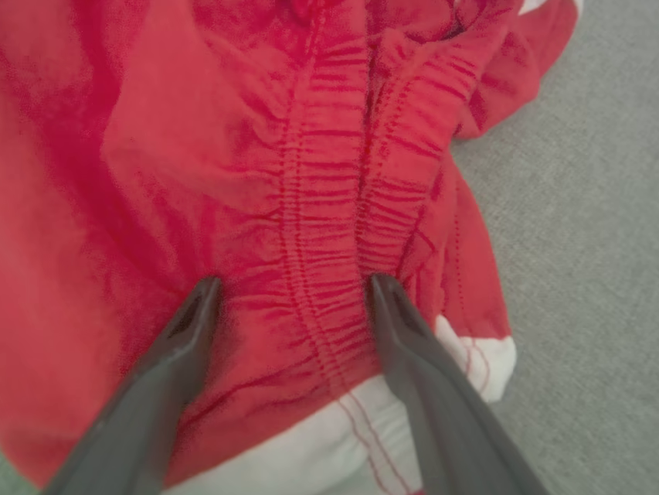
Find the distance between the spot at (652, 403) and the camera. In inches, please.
4.2 in
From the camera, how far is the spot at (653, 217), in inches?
4.9 in
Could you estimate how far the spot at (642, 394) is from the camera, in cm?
10.6 cm
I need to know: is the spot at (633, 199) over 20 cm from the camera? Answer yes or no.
No
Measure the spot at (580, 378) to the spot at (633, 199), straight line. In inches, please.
2.4 in
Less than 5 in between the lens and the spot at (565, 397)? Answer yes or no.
Yes
